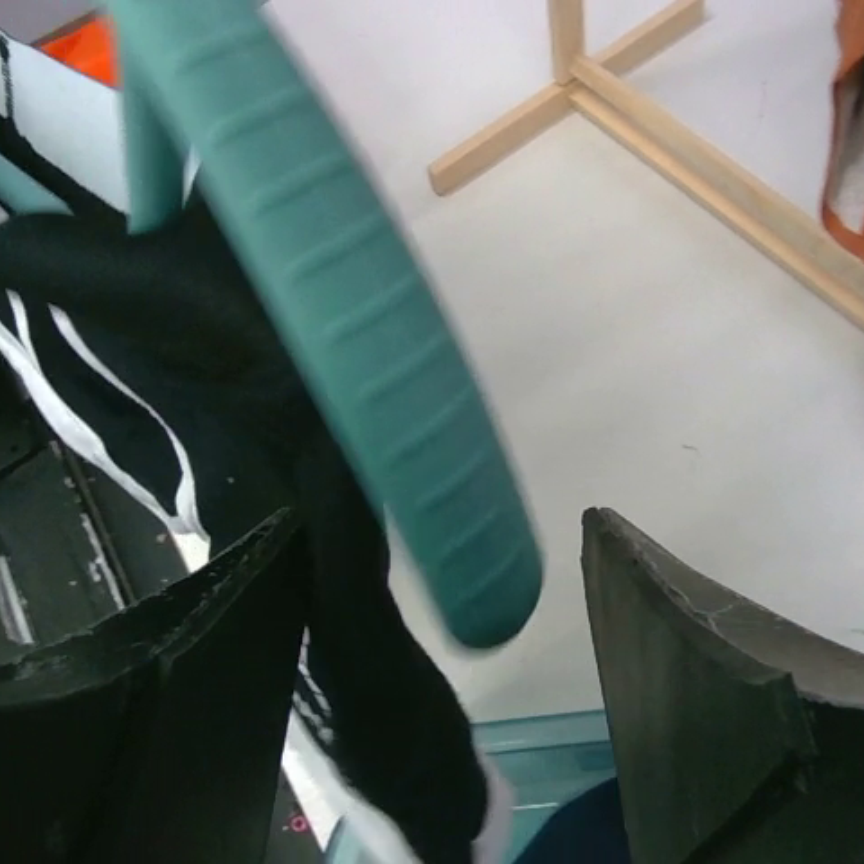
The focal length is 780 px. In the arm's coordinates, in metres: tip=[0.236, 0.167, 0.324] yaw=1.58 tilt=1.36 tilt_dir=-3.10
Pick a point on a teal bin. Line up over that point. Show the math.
Teal bin: pixel (553, 755)
Spot straight below the gripper: (443, 522)
Gap right in the image ~ 0.010 m
Gap up in the image ~ -0.022 m
Image right, in the arm's axes = (cos(yaw), sin(yaw)) = (cos(1.58), sin(1.58)) = (-0.009, 1.000)
Image up, in the arm's axes = (-sin(yaw), cos(yaw)) = (-1.000, -0.009)
Move = gap right * image right + gap up * image up = 0.010 * (-0.009, 1.000) + (-0.022) * (-1.000, -0.009) = (0.022, 0.010) m
New position = tip + move = (0.236, 0.167) + (0.022, 0.010) = (0.258, 0.177) m
Distance to move = sqrt(0.022**2 + 0.010**2) = 0.024 m
Lined up before the move (within 0.02 m)? 0.024 >= 0.02, so no
